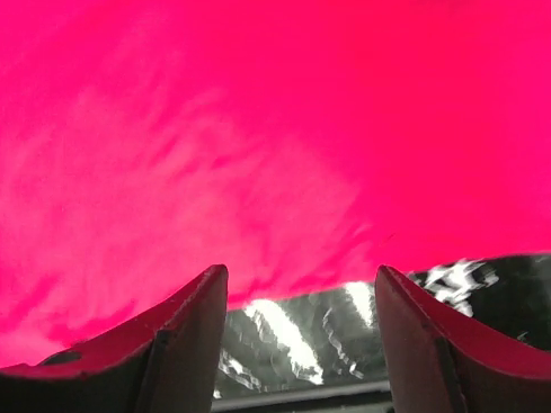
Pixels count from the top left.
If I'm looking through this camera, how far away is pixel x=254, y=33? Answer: The camera is 19.8 centimetres from pixel x=254, y=33.
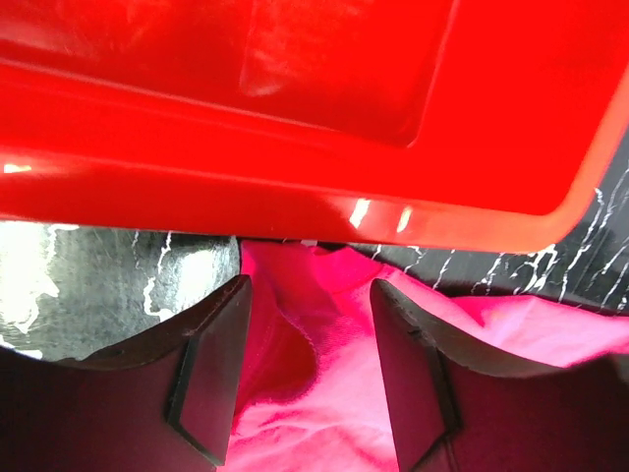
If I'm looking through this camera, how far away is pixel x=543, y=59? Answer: The camera is 12.6 centimetres from pixel x=543, y=59.
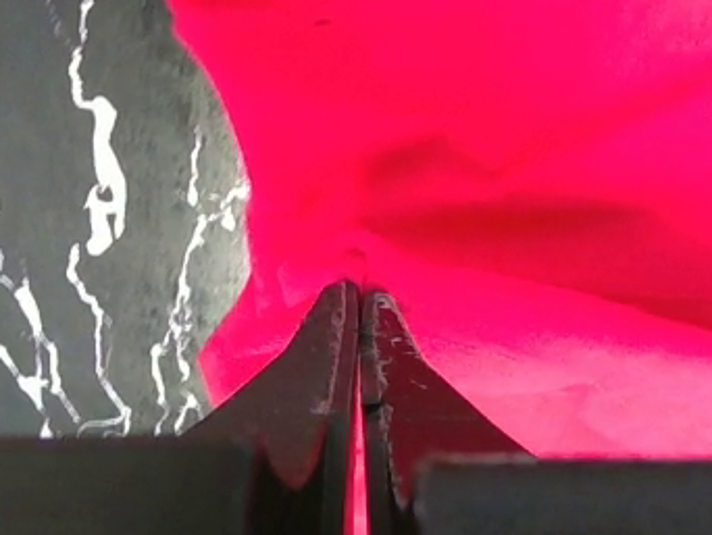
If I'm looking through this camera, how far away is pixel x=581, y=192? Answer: The camera is 23.0 centimetres from pixel x=581, y=192.
